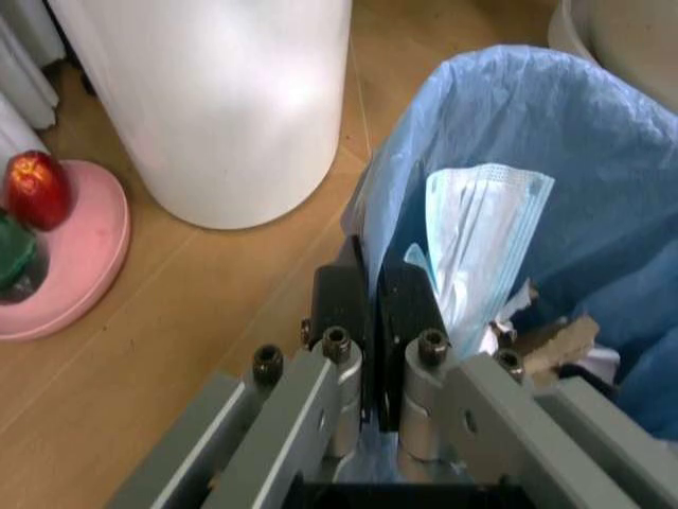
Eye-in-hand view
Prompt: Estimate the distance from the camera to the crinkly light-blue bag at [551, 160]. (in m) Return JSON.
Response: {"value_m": 0.204}

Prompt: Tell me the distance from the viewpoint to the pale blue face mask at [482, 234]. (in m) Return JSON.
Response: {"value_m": 0.218}

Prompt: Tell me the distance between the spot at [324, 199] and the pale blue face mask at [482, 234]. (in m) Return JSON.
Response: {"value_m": 0.345}

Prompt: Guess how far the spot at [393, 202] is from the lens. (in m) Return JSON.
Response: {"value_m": 0.124}

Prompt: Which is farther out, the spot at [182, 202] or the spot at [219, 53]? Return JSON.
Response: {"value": "spot at [182, 202]"}

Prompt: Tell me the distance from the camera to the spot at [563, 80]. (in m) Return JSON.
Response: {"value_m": 0.178}

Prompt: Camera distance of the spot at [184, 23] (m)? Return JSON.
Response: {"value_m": 0.295}

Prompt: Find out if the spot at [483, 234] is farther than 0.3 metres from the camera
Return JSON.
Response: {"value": false}

